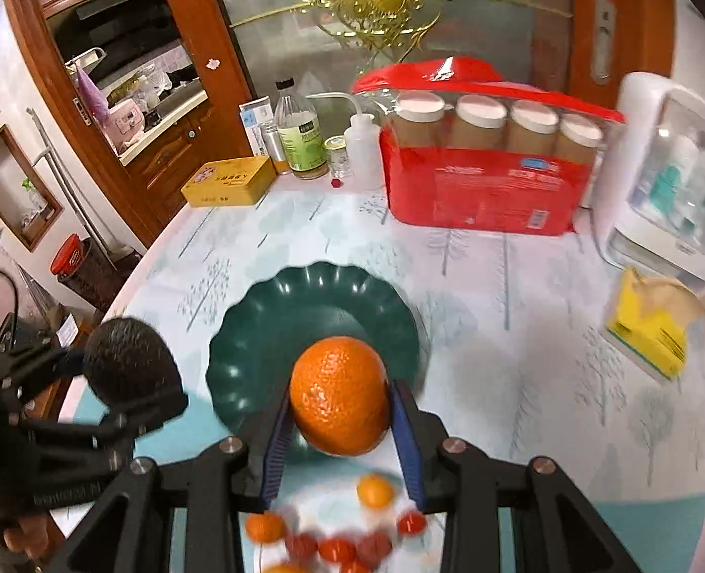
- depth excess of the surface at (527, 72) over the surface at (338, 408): 10.5 inches
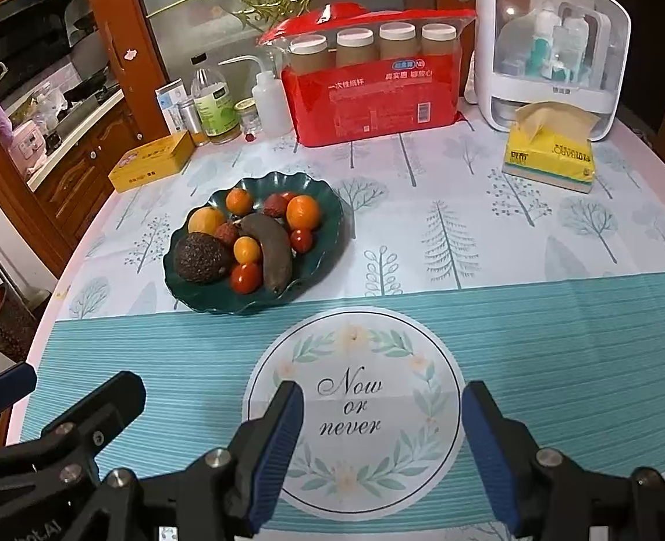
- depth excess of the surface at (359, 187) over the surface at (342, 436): 8.4 inches
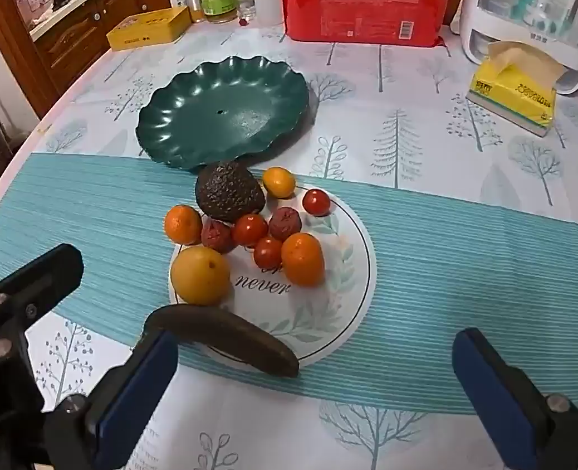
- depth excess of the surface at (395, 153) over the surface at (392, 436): 6.0 inches
